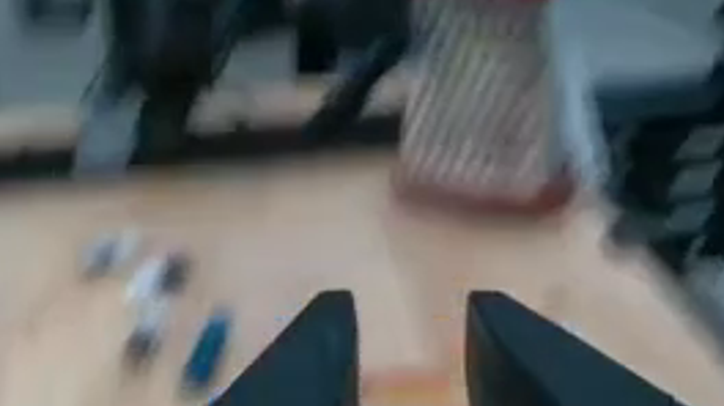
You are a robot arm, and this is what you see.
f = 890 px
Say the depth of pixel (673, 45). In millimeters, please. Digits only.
3318
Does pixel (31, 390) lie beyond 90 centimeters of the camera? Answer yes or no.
No
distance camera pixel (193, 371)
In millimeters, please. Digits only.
566
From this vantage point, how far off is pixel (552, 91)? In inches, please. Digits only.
28.0
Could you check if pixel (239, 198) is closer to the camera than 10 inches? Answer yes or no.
No
